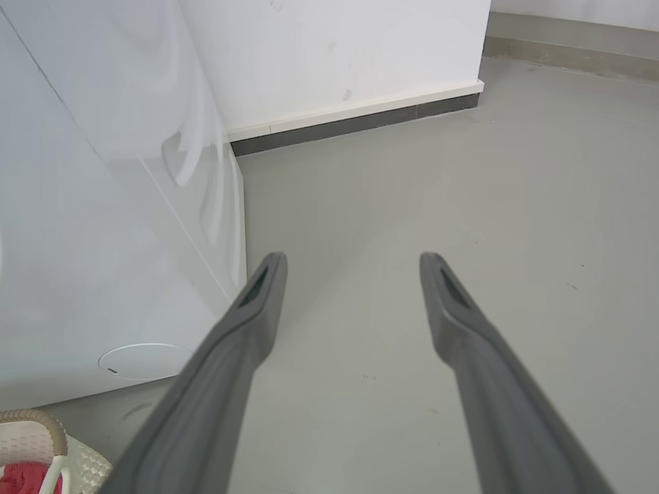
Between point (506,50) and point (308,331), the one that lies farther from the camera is point (506,50).
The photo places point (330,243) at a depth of 0.687 m.
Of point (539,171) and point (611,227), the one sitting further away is point (539,171).
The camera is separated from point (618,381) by 0.450 m.
